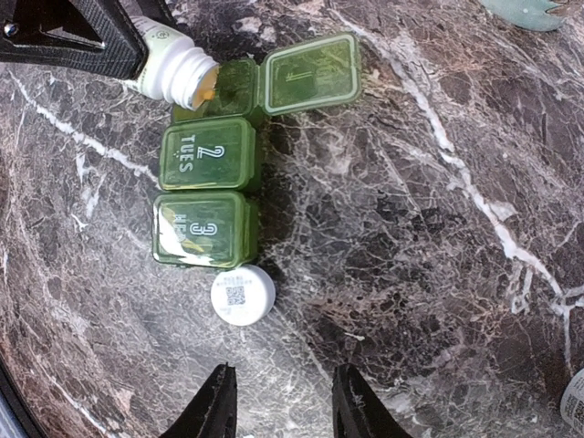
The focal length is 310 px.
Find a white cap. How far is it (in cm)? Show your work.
Location: (242, 291)
Endpoints: (212, 305), (273, 286)
Apparent span = sqrt((273 - 212)**2 + (305 - 286)**2) = 64 px
Physical span ~ 2.7 cm
Distance = focal length * physical span / apparent span = 310 * 2.7 / 64 = 13.1 cm
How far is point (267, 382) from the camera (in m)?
0.131
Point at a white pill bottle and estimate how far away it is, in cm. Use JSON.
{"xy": [179, 73], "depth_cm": 10.2}
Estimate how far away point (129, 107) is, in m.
0.159
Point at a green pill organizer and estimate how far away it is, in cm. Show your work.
Location: (203, 228)
Endpoints: (204, 266), (206, 192)
Apparent span = sqrt((206 - 204)**2 + (266 - 192)**2) = 74 px
Physical span ~ 2.8 cm
Distance = focal length * physical span / apparent span = 310 * 2.8 / 74 = 11.7 cm
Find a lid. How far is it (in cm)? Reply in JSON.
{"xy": [315, 73], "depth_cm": 10.8}
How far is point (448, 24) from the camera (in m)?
0.122
